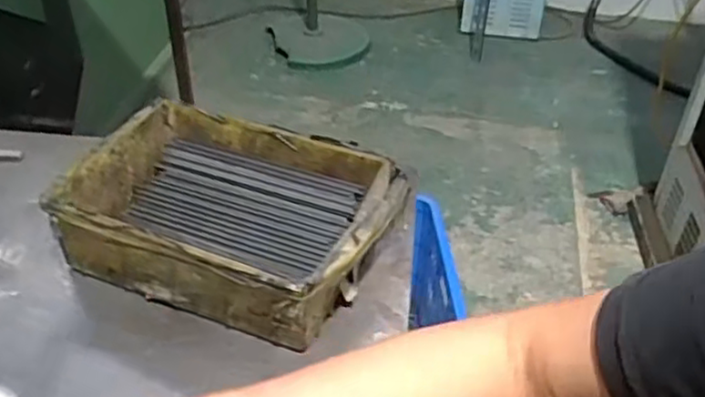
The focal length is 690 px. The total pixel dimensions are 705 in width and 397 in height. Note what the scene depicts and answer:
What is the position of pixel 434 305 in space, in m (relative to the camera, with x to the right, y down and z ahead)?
(0.157, 0.207, 1.338)

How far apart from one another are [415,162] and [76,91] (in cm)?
102.3

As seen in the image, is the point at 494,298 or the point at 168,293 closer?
the point at 168,293

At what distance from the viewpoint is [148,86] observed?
2189 mm

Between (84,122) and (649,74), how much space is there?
6.002 ft

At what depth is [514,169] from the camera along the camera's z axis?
191.6 cm

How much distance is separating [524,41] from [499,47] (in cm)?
11.7

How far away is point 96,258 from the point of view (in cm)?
55.3

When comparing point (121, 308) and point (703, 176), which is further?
point (703, 176)

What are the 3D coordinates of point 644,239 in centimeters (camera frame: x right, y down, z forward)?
(70.2, 10.0, 166.4)

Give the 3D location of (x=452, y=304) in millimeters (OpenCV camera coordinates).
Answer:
(174, 186, 1211)

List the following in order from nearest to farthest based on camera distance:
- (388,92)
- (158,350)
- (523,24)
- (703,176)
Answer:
(158,350), (703,176), (388,92), (523,24)

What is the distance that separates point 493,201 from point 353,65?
72.6 centimetres

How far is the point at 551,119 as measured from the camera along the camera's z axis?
2132 mm

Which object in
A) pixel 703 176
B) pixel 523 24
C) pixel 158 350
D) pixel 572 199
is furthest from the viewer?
pixel 523 24

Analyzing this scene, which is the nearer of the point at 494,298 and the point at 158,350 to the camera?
the point at 158,350

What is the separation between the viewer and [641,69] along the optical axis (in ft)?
7.722

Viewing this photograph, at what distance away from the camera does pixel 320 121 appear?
6.760 feet

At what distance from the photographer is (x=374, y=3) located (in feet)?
8.751

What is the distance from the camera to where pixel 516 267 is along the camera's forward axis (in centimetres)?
161.2

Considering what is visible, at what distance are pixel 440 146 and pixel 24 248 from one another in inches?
59.21

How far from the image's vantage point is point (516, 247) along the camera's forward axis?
165.9cm

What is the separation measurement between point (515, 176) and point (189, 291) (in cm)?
147.0
